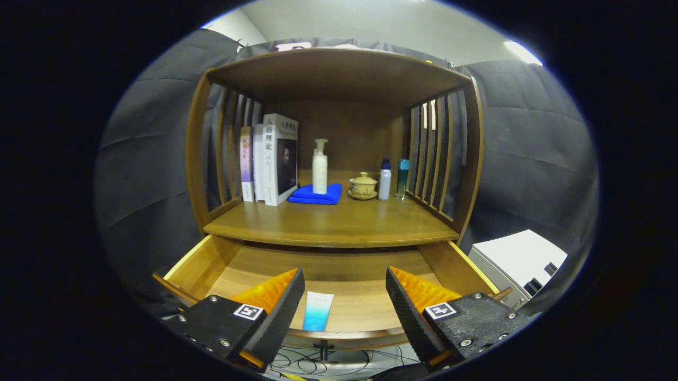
(1) I need the depth offset of point (315, 144) relative to point (443, 253), please.
Solution: 25.7 centimetres
(2) Who is nearer to the camera, point (431, 146) or point (356, 128)?
Solution: point (431, 146)
(3) How far apart are point (315, 144) and point (443, 253) in real space, point to point?
Solution: 52.7 centimetres
(4) Point (481, 257) or point (378, 234), which one's closer?
Solution: point (378, 234)
(5) How far back from the lens is point (231, 252)?
Solution: 33.7 centimetres
(6) What's the straight distance from point (481, 257) over to point (431, 146)?
Solution: 42.2 centimetres
